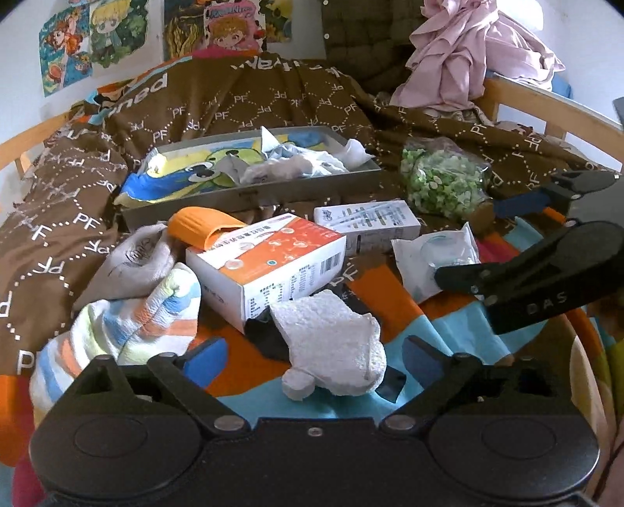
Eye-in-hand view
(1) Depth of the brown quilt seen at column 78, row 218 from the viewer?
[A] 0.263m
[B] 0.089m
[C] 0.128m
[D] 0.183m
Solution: [A]
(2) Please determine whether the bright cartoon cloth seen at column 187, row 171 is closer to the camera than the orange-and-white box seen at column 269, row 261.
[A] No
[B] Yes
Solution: [A]
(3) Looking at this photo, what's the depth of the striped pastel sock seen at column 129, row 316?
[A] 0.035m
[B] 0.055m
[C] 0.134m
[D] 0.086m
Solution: [C]
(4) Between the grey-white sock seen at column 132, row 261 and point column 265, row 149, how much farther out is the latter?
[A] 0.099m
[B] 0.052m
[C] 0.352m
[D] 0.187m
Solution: [D]
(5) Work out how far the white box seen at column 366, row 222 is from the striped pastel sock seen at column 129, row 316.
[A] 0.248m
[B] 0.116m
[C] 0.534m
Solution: [A]
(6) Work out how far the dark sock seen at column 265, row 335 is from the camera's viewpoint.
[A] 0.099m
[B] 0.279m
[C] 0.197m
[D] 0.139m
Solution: [C]
